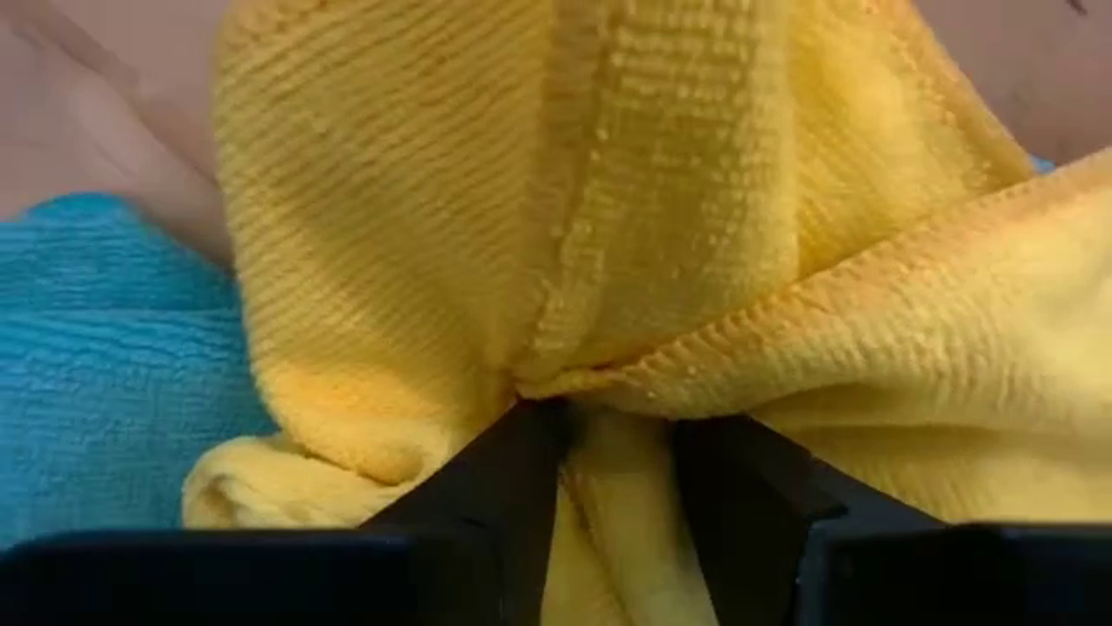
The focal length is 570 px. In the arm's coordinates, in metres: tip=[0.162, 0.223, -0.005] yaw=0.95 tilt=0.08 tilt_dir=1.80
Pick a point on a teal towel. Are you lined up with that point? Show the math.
Teal towel: at (105, 348)
Going straight down, the gripper lands at: (620, 413)
Gap right in the picture: about -0.092 m
Gap up in the picture: about 0.015 m
Picture right, in the arm's axes = (cos(yaw), sin(yaw)) = (cos(0.95), sin(0.95)) = (0.582, 0.813)
Picture up, in the arm's axes = (-sin(yaw), cos(yaw)) = (-0.813, 0.582)
Move = gap right * picture right + gap up * picture up = -0.092 * (0.582, 0.813) + 0.015 * (-0.813, 0.582) = (-0.066, -0.066) m
Target = tip + move = (0.162, 0.223) + (-0.066, -0.066) = (0.096, 0.157) m
Distance to move = sqrt((-0.066)^2 + (-0.066)^2) = 0.093 m
Lined up (within 0.02 m)? 0.093 >= 0.02, so no
